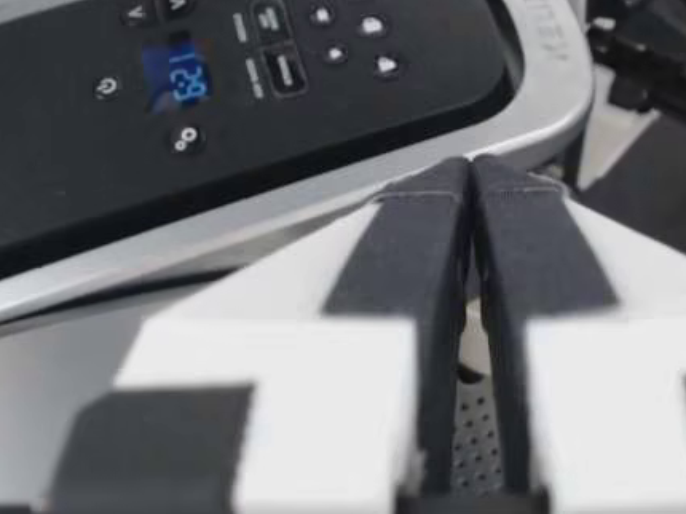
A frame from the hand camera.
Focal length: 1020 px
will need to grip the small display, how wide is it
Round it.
2 cm.

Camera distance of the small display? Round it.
29 cm.

